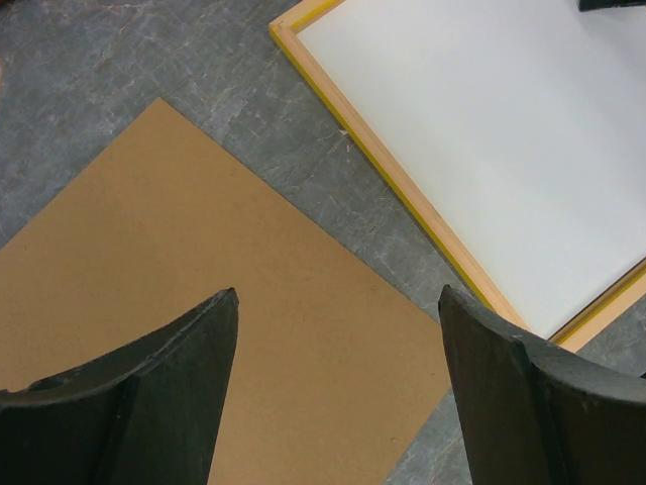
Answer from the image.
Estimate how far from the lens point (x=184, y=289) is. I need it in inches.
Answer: The depth is 16.4 in.
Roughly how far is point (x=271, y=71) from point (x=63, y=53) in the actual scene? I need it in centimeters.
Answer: Straight line: 21.6 cm.
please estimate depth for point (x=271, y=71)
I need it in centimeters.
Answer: Somewhere near 45.5 cm.
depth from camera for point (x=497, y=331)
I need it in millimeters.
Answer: 100 mm.
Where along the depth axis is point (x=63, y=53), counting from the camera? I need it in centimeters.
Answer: Around 46.3 cm.
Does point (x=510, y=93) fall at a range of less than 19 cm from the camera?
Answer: No
